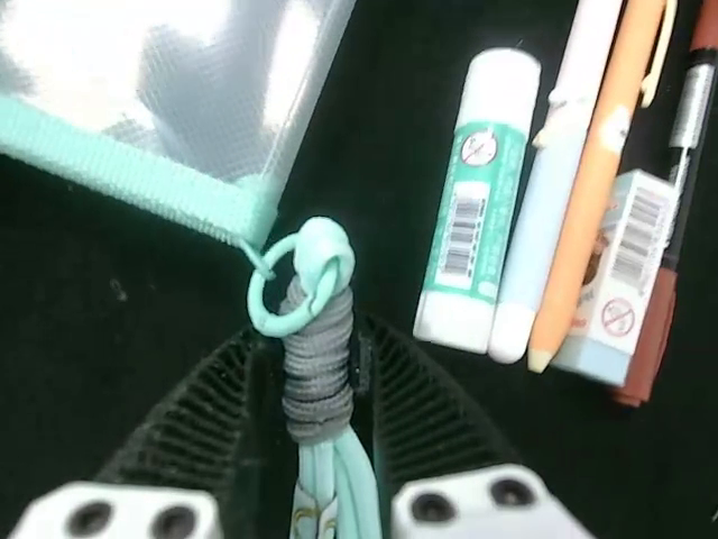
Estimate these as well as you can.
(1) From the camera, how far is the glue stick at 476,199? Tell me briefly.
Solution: Roughly 136 millimeters from the viewpoint.
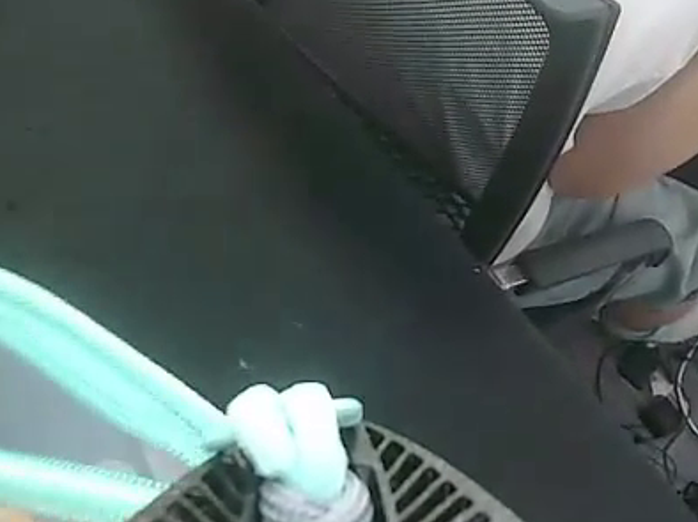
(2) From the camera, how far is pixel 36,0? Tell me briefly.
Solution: Roughly 486 millimeters from the viewpoint.
